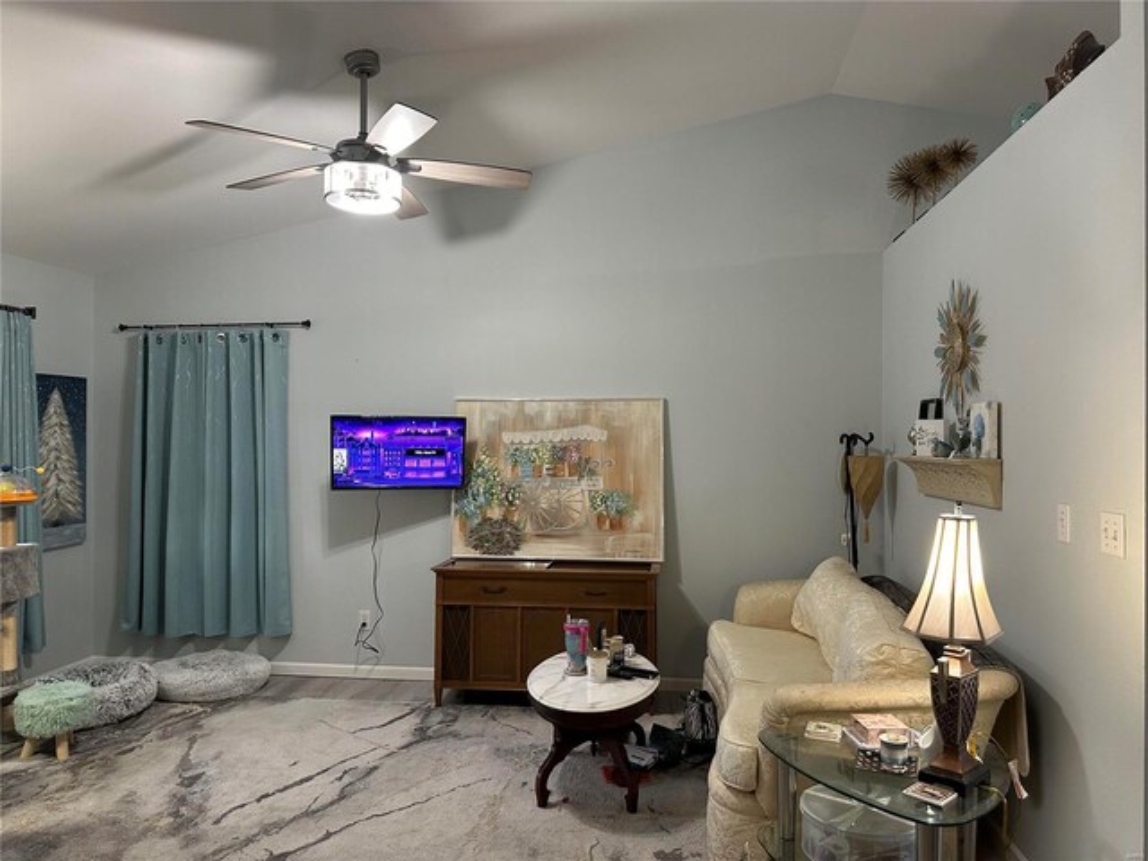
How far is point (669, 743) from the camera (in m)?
3.250
